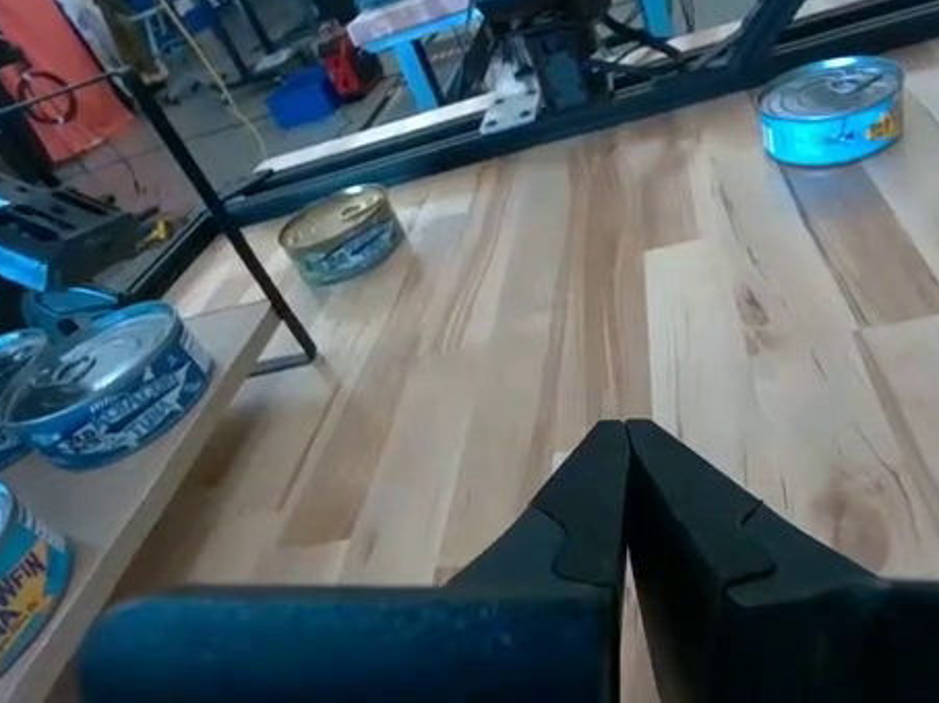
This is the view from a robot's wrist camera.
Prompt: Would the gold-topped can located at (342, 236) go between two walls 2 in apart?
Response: Nope

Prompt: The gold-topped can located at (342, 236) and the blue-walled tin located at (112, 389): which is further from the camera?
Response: The gold-topped can

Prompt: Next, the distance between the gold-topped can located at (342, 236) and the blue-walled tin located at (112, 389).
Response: 20.6 cm

